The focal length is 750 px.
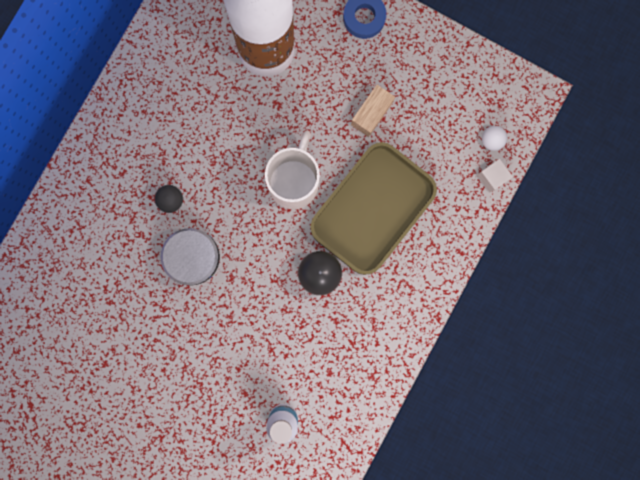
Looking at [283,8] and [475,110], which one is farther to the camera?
[475,110]

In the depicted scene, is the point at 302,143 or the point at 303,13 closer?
the point at 302,143

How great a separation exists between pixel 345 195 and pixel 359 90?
16.7cm

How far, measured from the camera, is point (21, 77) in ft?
3.521

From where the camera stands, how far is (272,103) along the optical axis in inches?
45.93

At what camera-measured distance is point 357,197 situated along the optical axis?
115.6 centimetres

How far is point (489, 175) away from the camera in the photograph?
113.1cm

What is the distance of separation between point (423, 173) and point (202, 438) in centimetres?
52.0

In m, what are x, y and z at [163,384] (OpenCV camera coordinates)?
(-0.236, 0.218, 1.134)

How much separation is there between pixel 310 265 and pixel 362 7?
41.8 centimetres

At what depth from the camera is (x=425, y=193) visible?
45.61 inches

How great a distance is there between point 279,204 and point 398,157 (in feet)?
0.644

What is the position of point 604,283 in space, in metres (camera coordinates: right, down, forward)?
(0.743, 0.114, 1.959)

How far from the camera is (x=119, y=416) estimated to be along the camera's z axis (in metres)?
1.130

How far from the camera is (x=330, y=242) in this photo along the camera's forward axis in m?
1.150

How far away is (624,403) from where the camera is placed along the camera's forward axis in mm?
1939

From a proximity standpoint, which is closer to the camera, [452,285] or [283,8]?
[283,8]

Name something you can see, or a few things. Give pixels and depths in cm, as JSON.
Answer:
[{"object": "tray", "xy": [373, 208], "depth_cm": 115.5}, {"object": "ball", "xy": [494, 138], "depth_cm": 113.2}]
